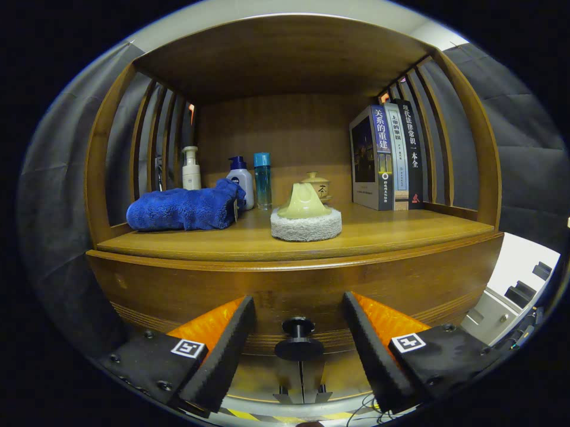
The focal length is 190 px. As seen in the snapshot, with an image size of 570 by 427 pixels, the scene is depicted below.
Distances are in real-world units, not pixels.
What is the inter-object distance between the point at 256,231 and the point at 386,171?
0.877 ft

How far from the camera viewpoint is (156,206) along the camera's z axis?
237mm

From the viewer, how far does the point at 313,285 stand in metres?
0.139

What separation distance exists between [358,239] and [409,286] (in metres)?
0.075

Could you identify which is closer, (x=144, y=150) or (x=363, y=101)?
(x=144, y=150)

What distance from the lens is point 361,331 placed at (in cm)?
8.4

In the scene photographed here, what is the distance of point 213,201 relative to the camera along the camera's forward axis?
0.839ft

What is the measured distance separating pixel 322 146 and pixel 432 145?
306 mm

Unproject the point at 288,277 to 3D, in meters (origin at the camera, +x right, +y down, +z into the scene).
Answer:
(0.002, 0.056, 0.139)

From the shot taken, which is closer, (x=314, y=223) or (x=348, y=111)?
(x=314, y=223)

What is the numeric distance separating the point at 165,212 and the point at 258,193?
0.870ft

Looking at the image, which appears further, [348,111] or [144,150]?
[348,111]

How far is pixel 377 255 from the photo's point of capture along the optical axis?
0.143 m

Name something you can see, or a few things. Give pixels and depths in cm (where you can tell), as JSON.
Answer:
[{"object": "folded blue towel", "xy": [185, 208], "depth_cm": 24.3}, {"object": "small lidded cup", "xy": [317, 185]}, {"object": "round dark knob", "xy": [298, 339]}, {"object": "white bottle", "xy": [241, 181]}, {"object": "pump bottle", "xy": [191, 168], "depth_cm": 44.4}, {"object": "wooden countertop", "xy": [386, 229], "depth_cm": 19.3}]

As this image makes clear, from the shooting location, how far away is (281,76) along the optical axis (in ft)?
1.223

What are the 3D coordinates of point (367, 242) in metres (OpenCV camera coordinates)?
(0.073, 0.030, 0.156)

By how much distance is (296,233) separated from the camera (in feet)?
0.583

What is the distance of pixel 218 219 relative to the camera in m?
0.253
